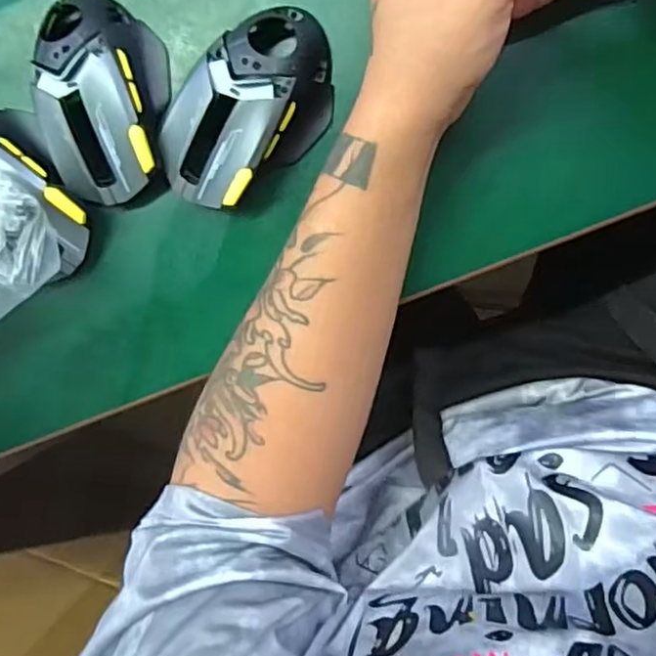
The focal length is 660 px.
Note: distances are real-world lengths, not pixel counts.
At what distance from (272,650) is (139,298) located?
0.219 m

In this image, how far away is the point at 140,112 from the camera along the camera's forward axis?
35.7 cm

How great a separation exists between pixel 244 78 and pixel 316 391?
16.8 centimetres

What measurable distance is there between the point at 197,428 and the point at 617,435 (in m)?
0.242

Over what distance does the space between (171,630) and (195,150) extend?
0.777ft

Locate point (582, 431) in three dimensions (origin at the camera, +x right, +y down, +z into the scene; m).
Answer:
(0.153, 0.059, 0.399)

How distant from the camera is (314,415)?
34.1cm

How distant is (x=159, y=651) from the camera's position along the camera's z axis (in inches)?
11.32

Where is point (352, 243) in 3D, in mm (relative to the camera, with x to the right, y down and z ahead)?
(12, -44, 321)

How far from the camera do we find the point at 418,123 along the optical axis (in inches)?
11.79

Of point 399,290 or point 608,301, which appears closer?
point 399,290

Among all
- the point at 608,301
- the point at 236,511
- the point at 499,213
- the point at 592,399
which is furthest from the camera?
the point at 608,301

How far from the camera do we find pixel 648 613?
11.59 inches

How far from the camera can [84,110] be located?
0.352 m

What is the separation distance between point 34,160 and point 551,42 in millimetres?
299

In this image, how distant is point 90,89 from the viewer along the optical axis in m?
0.346

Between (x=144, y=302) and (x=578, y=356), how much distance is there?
29.7 cm

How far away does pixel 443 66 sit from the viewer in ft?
0.935

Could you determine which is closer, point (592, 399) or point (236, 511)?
point (236, 511)

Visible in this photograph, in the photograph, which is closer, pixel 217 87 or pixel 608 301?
pixel 217 87

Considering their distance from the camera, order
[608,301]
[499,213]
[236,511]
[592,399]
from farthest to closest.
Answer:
[608,301], [592,399], [499,213], [236,511]

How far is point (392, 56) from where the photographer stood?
0.293 metres

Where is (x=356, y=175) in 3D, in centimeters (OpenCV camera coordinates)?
(1.4, -7.6, 31.1)
